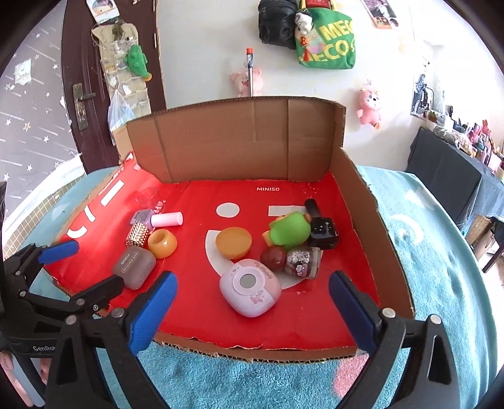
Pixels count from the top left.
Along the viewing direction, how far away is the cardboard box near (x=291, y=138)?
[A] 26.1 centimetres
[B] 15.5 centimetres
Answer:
A
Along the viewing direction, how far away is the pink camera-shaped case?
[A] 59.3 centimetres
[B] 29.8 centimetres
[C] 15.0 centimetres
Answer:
C
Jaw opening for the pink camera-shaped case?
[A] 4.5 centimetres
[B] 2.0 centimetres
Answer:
A
